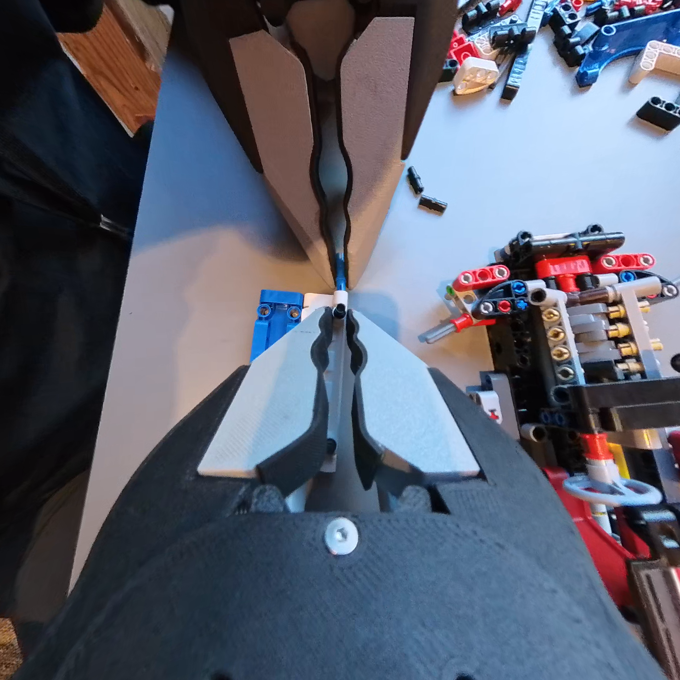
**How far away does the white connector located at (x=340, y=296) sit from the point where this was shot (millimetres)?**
The white connector located at (x=340, y=296) sits about 149 mm away.

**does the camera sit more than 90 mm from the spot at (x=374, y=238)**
Yes

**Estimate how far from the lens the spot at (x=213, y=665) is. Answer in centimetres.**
Close to 3.7 cm.

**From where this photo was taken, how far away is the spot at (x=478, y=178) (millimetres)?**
Estimated at 172 mm.

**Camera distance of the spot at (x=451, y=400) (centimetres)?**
About 8.3 cm.

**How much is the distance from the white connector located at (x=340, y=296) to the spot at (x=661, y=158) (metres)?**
Straight line: 0.207 m.

